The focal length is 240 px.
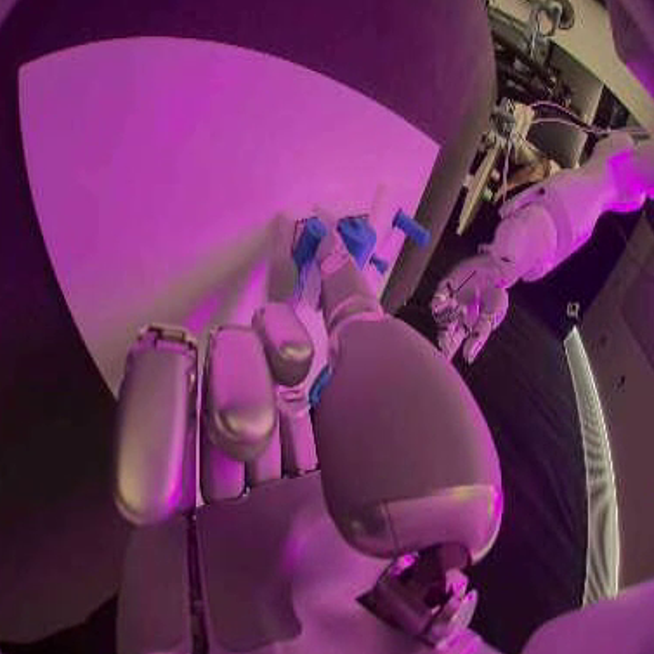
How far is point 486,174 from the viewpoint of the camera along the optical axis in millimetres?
1284

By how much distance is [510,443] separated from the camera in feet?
3.27

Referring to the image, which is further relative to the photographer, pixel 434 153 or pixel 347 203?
pixel 434 153

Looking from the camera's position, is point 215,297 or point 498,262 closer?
point 215,297

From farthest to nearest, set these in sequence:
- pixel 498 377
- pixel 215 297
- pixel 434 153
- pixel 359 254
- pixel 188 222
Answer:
pixel 498 377 → pixel 434 153 → pixel 359 254 → pixel 215 297 → pixel 188 222

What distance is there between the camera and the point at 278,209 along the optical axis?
132 mm

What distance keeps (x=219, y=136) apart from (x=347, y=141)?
0.10m

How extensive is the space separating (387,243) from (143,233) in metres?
0.28

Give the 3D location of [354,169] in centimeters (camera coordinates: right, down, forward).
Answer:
(2.2, -9.9, 16.8)

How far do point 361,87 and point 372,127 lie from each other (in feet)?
0.10

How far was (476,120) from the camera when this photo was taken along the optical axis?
1.278 feet

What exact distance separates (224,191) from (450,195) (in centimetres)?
59.1

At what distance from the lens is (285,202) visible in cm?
13.4

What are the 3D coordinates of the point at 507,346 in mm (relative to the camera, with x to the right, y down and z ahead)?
(1351, 101, 1456)

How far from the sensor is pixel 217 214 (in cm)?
10.2

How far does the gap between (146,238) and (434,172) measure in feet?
1.28

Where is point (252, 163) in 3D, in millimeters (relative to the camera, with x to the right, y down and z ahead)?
(-36, -65, 103)

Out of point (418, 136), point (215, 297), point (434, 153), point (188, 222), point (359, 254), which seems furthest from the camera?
point (434, 153)

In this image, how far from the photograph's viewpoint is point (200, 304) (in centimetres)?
12.0

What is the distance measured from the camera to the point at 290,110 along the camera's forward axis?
0.331ft

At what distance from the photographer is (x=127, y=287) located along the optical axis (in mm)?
79

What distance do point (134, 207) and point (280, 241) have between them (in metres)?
0.09

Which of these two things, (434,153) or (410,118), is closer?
(410,118)
